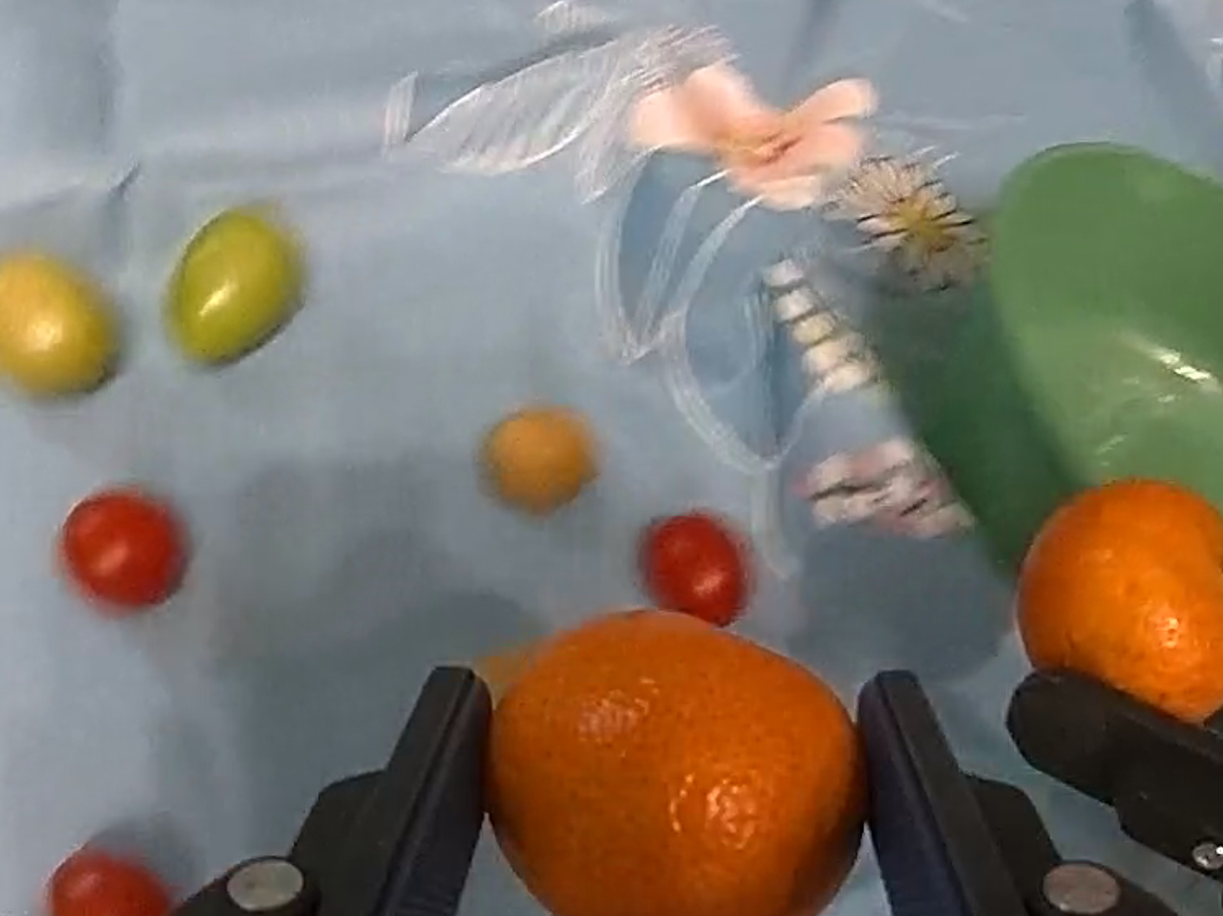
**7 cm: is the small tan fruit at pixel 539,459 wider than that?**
no

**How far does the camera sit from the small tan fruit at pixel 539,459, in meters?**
approximately 0.245 m

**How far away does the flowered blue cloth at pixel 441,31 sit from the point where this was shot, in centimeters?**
approximately 35.5 cm

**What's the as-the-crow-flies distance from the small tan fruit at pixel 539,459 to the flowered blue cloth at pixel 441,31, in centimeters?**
approximately 20.4 cm

